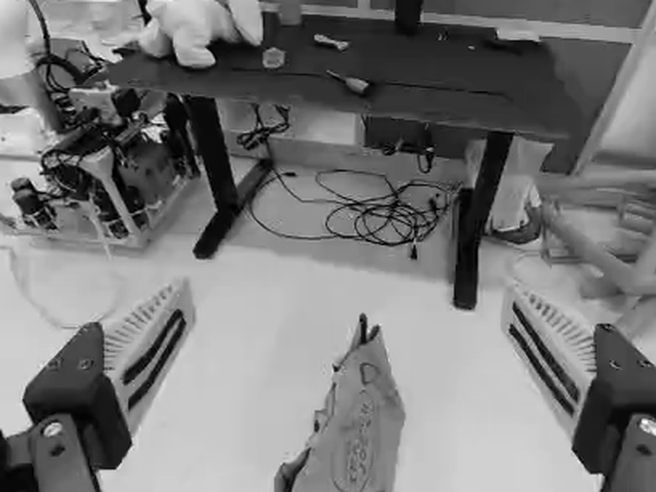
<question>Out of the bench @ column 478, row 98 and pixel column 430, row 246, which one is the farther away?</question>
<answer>Pixel column 430, row 246, by depth.</answer>
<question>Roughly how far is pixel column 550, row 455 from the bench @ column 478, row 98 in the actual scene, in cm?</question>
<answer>Just about 81.9 cm.</answer>
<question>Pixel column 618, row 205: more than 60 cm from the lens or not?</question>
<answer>Yes.</answer>
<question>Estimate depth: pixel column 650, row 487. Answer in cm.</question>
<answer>Roughly 9.1 cm from the viewpoint.</answer>
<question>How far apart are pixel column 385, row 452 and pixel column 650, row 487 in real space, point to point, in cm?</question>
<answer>Roughly 81.7 cm.</answer>
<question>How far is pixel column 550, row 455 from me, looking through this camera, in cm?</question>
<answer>It's roughly 88.4 cm from the lens.</answer>
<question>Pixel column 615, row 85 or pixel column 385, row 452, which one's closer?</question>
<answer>Closer: pixel column 385, row 452</answer>
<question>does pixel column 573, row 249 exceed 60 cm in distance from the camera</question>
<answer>Yes.</answer>
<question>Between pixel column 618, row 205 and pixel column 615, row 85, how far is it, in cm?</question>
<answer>It's about 42.6 cm.</answer>
